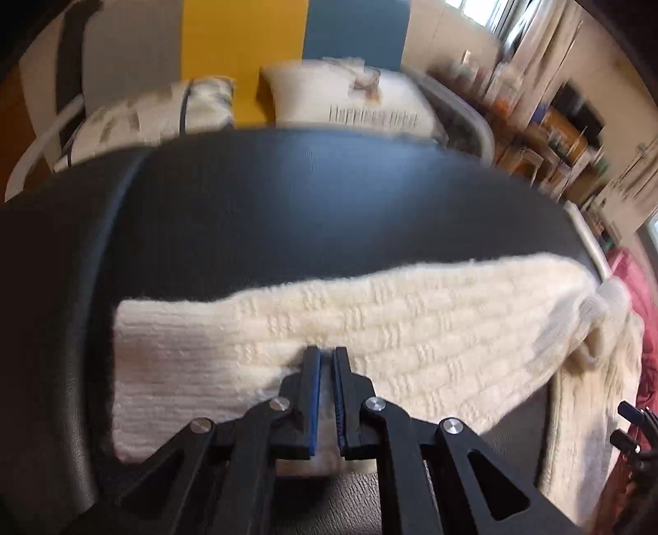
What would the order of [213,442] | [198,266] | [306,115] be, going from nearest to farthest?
[213,442] → [198,266] → [306,115]

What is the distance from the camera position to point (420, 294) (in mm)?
179

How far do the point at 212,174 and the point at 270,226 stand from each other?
9.0cm

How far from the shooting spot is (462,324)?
17.5 cm

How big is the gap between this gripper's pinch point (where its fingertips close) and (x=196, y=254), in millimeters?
108

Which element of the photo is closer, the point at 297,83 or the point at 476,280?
the point at 476,280

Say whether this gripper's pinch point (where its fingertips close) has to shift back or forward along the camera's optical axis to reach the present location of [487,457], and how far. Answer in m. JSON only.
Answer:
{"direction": "back", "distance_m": 0.082}

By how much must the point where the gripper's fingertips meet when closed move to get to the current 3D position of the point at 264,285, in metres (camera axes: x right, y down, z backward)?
(-0.037, -0.035, -0.027)

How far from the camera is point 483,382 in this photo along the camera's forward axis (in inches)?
5.95

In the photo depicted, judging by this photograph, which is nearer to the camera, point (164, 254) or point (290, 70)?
point (164, 254)

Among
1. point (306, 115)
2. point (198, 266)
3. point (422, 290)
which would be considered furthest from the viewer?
point (306, 115)

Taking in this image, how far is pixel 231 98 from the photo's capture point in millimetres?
580

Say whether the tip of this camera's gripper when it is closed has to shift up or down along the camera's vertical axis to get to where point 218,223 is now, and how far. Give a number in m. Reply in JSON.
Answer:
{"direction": "up", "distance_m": 0.082}

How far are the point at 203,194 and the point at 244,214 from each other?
4.8 cm

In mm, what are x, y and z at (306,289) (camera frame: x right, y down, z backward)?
(-11, 2, -160)

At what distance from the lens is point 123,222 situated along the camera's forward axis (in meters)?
0.162

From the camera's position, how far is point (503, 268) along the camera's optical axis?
0.221 meters

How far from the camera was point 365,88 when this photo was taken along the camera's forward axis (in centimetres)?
59.9

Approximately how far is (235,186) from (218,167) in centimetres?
3.8

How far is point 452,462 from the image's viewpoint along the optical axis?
0.050 m

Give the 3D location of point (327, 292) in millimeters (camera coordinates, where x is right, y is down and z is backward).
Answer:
(3, 4, -161)

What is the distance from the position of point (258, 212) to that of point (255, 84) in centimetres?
71.6

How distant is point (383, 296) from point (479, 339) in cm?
9.0

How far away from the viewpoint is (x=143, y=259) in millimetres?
150

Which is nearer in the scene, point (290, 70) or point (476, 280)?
point (476, 280)

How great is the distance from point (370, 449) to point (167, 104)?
2.438 ft

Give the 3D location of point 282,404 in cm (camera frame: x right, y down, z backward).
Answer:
(-1.4, 3.9, -7.7)
